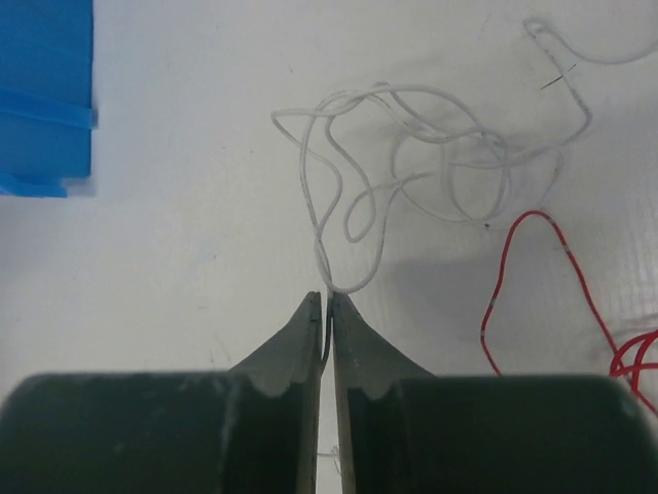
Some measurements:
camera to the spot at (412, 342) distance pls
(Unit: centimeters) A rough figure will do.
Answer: Roughly 19 cm.
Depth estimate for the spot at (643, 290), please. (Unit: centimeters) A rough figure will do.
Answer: 14 cm.
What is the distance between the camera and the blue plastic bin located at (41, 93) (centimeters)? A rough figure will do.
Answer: Approximately 29 cm.
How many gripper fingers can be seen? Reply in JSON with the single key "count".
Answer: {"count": 2}
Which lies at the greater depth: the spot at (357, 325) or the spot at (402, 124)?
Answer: The farther one is the spot at (402, 124).
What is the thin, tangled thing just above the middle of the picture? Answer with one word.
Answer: String
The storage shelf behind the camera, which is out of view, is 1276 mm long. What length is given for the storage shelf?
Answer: 1276 mm
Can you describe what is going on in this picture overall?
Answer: A dark two-fingered gripper reaches in from the bottom edge, with its tips at a loose tangle of pale string on a whitish surface. A red string lies at the lower right, bunched up near the edge of the picture. Part of a bright blue object shows in the upper left corner.
